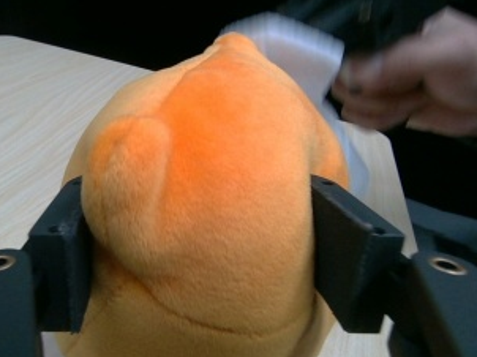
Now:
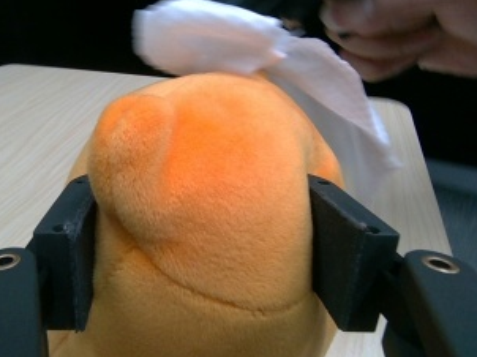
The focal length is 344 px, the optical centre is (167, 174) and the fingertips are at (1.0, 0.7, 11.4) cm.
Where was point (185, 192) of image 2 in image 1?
[279, 175]
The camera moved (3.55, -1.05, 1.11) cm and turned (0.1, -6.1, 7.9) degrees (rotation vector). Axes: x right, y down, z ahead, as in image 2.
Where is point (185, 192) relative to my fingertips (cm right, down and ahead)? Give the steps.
Same point in image 1: (279, 175)
Lens distortion: small
Without the rotation = (279, 175) rotated by (-0.1, 6.1, -7.9) degrees = (320, 157)
Parallax in x = 320 - 185 = 135 px
Pixels from centre = 320 - 167 = 153 px
Depth = (focal length * move right - pixels from centre * move ahead) / parallax = (344 * 3.55 - 153 * 1.11) / 135 = (1221.2 - 169.83) / 135 = 1051.37 / 135 = 7.8 cm
Right of the camera = (x - centre x) * depth / focal length = (185 - 167) * 7.8 / 344 = 0.4 cm
Down from the camera = (y - centre y) * depth / focal length = (192 - 174) * 7.8 / 344 = 0.4 cm
From the fingertips = (right, down, depth) - fingertips = (0.4, 0.4, 7.8) - (1.0, 0.7, 11.4) = (-0.6, -0.3, -3.6) cm
Is that point where the fingertips would close? maybe
